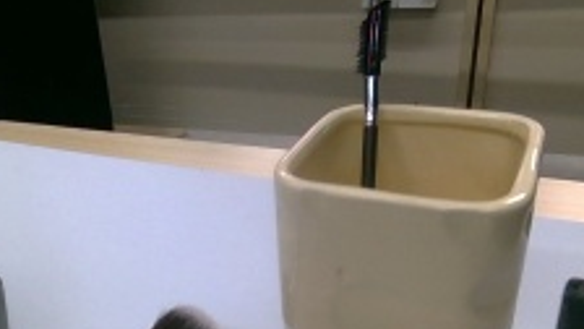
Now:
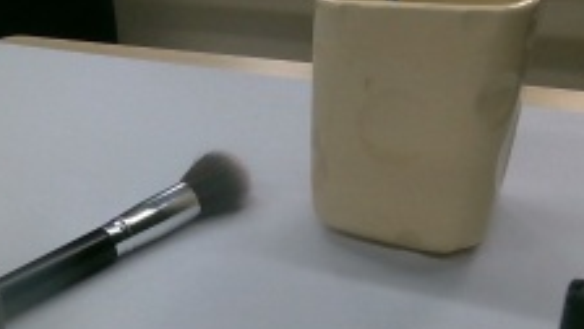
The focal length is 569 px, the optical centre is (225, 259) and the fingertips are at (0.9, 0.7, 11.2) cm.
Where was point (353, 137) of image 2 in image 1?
[328, 323]
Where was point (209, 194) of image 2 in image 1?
out of view
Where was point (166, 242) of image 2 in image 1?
out of view
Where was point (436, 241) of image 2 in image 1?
out of view
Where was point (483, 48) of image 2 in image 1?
[472, 250]
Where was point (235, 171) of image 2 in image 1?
out of view
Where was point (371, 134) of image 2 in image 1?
[348, 322]
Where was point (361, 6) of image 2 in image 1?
[327, 193]
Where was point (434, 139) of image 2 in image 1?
out of view
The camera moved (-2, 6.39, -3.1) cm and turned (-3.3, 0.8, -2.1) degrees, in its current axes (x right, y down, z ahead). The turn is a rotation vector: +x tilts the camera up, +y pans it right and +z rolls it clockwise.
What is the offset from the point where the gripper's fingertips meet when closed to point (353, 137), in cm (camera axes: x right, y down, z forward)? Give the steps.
In image 1: (328, 323)
Lens distortion: small
With the camera's turn undone = (328, 323) rotated by (3.3, -0.8, 2.1) degrees = (318, 293)
Shift in y = 293 − 137 = 156 px
Pixels from centre = 293 − 259 = 34 px
Depth = (focal length × move down − pixels from centre × move ahead) / shift = (569 × 6.39 − 34 × (-3.1)) / 156 = (3635.91 − (-105.4)) / 156 = 3741.31 / 156 = 24.0 cm
Right of the camera = (x − centre x) × depth / focal length = (353 − 225) × 24.0 / 569 = 5.4 cm
Down from the camera = (y − centre y) × depth / focal length = (137 − 259) × 24.0 / 569 = -5.1 cm
From the fingertips = (right, down, depth) − fingertips = (5.4, -5.1, 24.0) − (0.9, 0.7, 11.2) = (4.5, -5.8, 12.8) cm
Between the fingers? no
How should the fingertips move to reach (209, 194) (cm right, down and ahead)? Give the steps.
In image 1: out of view, so can't triangulate
Depth ≈ 29.3 cm
Right of the camera = (x − centre x) × depth / focal length = (209 − 225) × 29.3 / 569 = -0.8 cm
Down from the camera = (y − centre y) × depth / focal length = (194 − 259) × 29.3 / 569 = -3.3 cm
From the fingertips = (right, down, depth) − fingertips = (-0.8, -3.3, 29.3) − (0.9, 0.7, 11.2) = (-1.7, -4.0, 18.1) cm
Between the fingers? no
